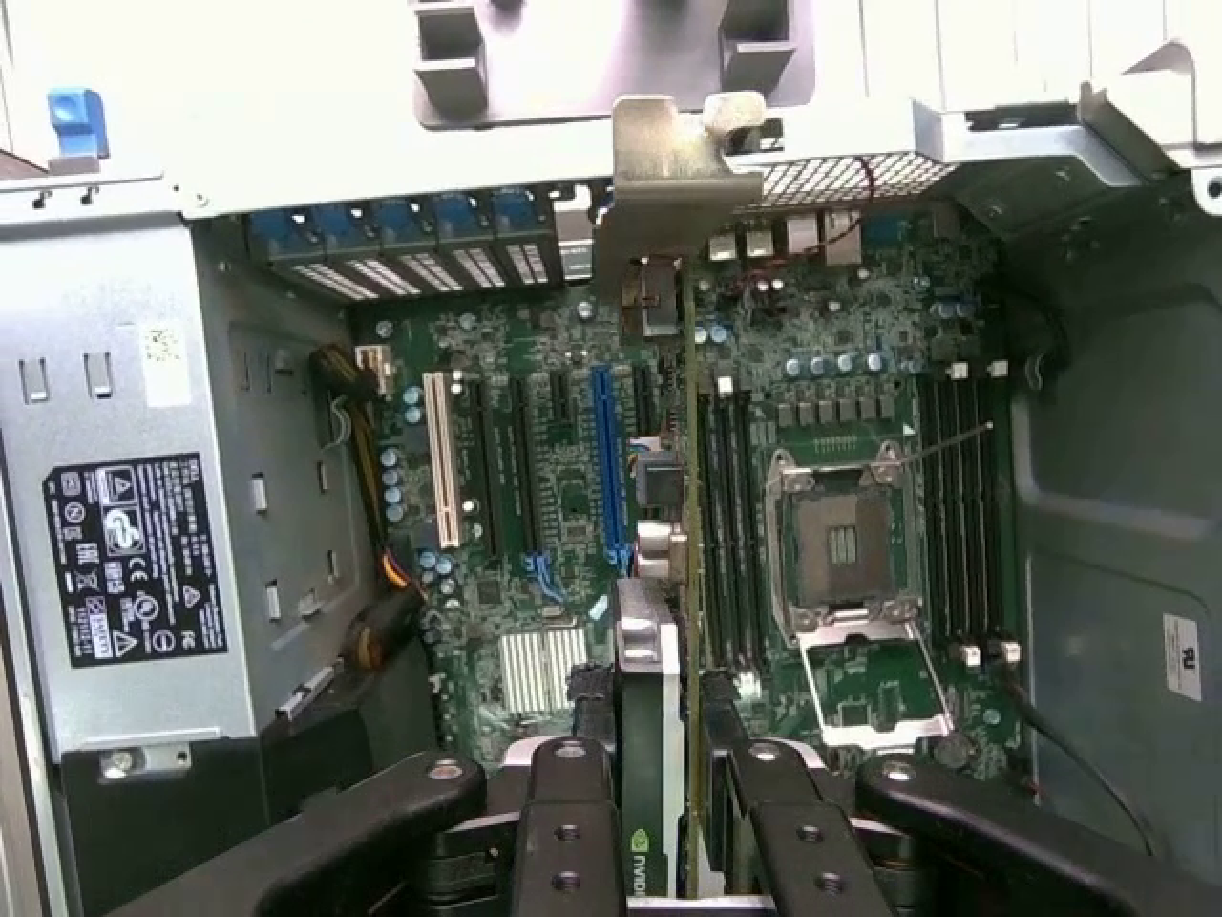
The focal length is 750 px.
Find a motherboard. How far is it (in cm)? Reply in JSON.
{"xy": [846, 430], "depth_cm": 38.3}
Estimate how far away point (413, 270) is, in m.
0.308
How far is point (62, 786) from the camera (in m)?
0.242
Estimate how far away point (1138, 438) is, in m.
0.297
